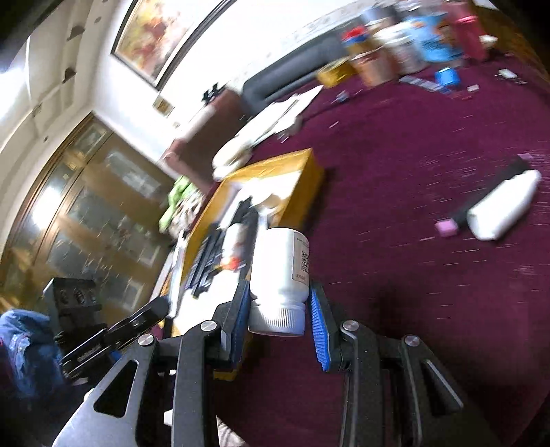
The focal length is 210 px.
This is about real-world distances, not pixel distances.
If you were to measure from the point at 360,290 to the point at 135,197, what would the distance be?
129.99 inches

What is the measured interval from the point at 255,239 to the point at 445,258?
9.46 inches

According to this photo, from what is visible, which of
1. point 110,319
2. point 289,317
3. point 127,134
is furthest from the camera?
point 127,134

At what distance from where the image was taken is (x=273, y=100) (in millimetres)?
1411

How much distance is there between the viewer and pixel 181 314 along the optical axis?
0.333 m

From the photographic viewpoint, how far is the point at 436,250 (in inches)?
5.54

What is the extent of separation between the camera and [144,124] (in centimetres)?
225.5

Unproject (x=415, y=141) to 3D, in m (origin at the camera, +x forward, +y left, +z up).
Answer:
(0.208, -0.177, 0.116)

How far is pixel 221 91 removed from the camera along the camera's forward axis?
1.577 metres

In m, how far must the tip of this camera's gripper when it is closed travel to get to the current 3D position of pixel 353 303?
0.082

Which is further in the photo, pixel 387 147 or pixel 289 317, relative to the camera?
pixel 387 147

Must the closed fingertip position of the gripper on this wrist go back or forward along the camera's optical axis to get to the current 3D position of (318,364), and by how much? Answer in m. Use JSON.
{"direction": "forward", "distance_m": 0.026}

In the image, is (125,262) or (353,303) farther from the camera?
(125,262)

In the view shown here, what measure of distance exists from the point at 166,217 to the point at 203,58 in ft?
5.802

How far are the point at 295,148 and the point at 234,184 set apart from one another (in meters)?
0.147

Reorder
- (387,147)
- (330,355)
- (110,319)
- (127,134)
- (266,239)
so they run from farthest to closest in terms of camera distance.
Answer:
1. (127,134)
2. (110,319)
3. (387,147)
4. (266,239)
5. (330,355)

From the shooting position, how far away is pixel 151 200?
9.155 ft

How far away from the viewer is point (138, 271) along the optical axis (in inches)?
99.03

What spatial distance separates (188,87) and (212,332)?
2.420m

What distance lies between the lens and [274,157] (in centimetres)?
42.6

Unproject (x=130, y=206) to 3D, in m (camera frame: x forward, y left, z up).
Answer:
(2.530, 2.124, 0.389)

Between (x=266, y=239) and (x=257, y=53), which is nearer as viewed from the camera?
(x=266, y=239)

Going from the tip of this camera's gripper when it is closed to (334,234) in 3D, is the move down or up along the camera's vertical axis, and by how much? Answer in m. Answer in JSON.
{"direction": "up", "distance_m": 0.035}

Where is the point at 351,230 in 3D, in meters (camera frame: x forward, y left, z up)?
(0.212, -0.079, 0.002)

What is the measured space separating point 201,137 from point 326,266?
1.501 meters

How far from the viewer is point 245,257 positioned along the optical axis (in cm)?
28.4

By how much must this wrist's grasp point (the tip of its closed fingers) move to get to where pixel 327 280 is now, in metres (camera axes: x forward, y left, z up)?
(0.070, -0.049, -0.010)
